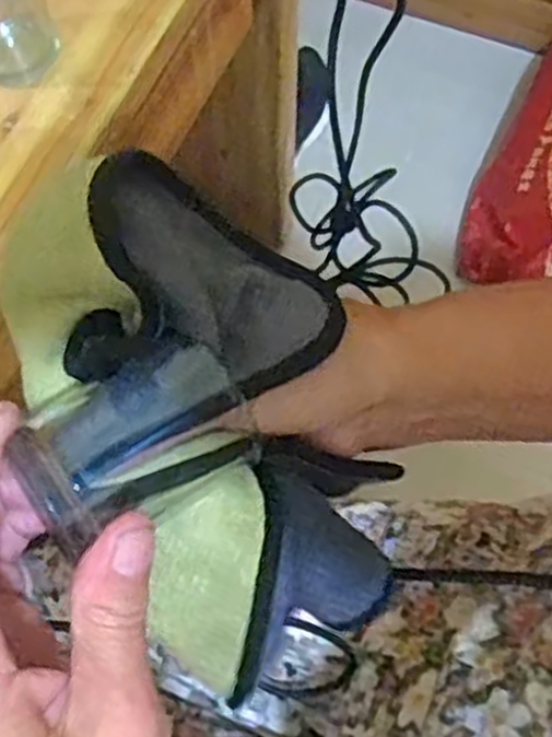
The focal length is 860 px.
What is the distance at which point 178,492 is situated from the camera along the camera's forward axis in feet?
0.94

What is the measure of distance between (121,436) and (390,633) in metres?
0.26

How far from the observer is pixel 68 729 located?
0.24 meters

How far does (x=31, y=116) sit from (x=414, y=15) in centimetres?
102.2

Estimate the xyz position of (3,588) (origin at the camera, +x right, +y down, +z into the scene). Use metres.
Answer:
(-0.091, 0.073, 0.285)

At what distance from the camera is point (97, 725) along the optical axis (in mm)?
239

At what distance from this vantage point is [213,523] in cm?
29.1

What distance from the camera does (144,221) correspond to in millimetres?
281

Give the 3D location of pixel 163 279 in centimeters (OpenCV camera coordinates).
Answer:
(-3.7, -2.9, 27.3)

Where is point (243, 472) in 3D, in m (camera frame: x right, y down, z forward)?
(-0.012, 0.034, 0.291)

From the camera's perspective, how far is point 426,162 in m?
1.33

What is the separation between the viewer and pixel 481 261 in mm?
1136

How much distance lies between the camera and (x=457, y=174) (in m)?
1.34

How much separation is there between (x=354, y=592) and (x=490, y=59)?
1148 mm

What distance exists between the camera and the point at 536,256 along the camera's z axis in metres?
1.08
